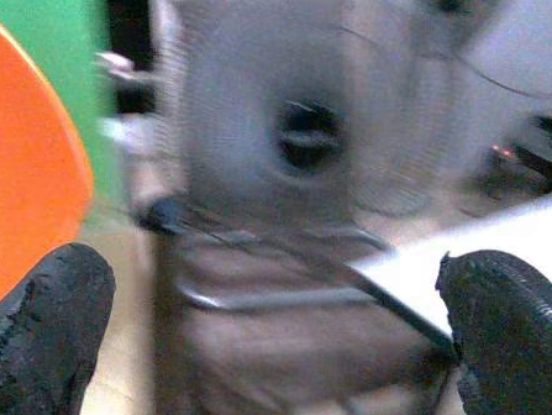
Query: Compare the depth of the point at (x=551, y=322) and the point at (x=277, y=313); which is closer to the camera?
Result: The point at (x=551, y=322), by the look of it.
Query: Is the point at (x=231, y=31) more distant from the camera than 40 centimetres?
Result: Yes
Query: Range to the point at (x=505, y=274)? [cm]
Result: I'd estimate 8.5 centimetres.
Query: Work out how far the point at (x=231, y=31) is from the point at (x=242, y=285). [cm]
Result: Roughly 38.7 centimetres.
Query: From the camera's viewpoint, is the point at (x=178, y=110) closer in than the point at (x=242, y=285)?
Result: Yes
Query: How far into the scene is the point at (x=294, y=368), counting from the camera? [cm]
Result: That's 70.0 centimetres.
